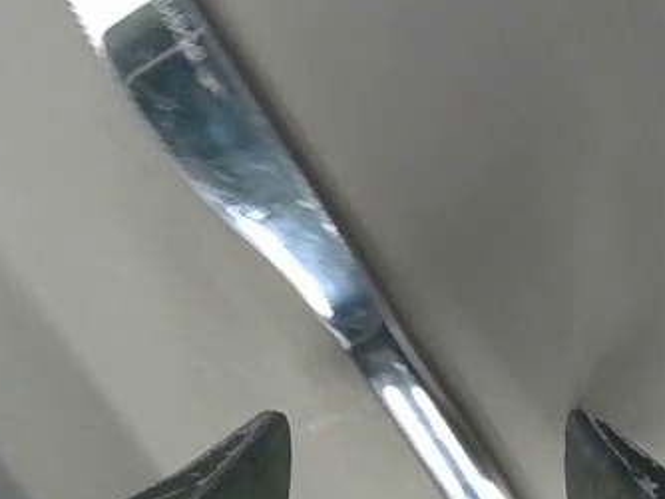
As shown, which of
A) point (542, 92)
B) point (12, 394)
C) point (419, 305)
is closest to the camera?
point (542, 92)

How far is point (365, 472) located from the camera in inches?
6.49

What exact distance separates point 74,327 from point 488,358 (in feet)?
0.300

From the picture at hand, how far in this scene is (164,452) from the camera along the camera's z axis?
0.599ft

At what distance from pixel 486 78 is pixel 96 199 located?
82mm

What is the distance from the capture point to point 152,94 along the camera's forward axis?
0.152 m

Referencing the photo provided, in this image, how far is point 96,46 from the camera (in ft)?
0.500

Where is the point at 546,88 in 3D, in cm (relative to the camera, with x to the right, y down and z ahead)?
(3.5, -2.6, 12.6)

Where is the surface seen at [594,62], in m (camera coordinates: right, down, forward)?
(0.042, -0.030, 0.122)

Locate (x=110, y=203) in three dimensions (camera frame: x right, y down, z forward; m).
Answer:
(-0.043, -0.009, 0.163)

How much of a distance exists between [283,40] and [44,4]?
0.152ft

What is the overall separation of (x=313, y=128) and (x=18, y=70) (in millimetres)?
60

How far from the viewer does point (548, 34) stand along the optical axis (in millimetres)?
123

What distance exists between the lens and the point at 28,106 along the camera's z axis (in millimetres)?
162

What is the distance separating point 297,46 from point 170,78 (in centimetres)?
2.6

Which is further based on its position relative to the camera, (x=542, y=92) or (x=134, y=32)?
(x=134, y=32)

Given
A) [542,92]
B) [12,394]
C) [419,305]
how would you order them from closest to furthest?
[542,92]
[419,305]
[12,394]

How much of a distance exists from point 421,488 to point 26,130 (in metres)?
0.107

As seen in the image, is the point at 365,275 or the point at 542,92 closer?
the point at 542,92

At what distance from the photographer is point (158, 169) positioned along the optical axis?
157mm

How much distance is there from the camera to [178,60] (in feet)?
0.484

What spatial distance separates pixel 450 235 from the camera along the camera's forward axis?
0.140m

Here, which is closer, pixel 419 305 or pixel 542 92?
pixel 542 92
